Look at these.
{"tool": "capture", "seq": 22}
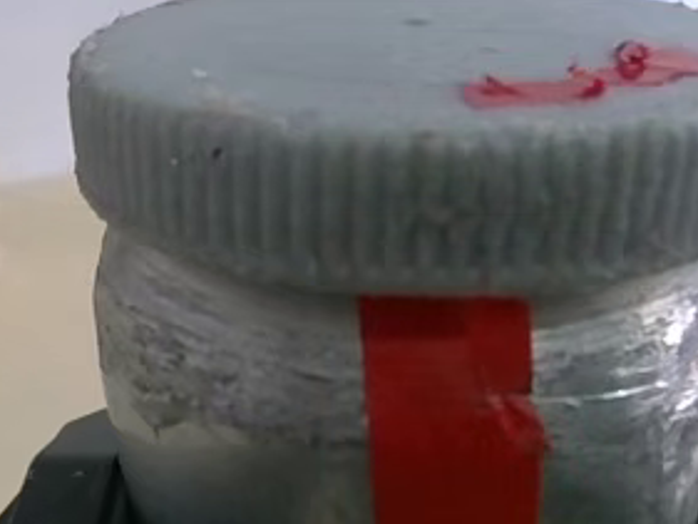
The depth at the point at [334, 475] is 5.9 cm.
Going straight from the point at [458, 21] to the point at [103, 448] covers 4.3 cm.
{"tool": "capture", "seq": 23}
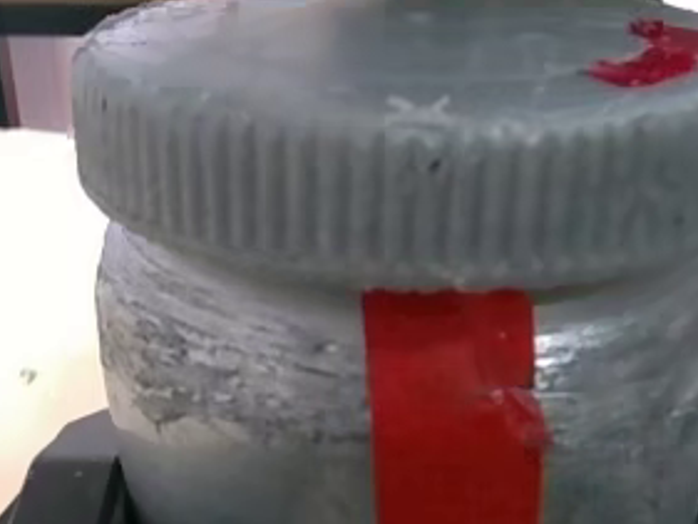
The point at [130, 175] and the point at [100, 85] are 0.6 cm apart.
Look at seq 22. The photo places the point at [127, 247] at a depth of 6.6 cm.
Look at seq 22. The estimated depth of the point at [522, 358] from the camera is 5.8 cm.
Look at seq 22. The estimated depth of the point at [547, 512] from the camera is 6.0 cm.
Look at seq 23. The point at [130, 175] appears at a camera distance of 6.0 cm.
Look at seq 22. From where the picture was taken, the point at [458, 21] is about 7.6 cm away.
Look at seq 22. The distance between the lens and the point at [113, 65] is 6.5 cm.
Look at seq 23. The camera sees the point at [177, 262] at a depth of 6.2 cm.
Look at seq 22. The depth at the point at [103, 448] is 7.7 cm.
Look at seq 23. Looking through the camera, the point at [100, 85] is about 6.2 cm away.
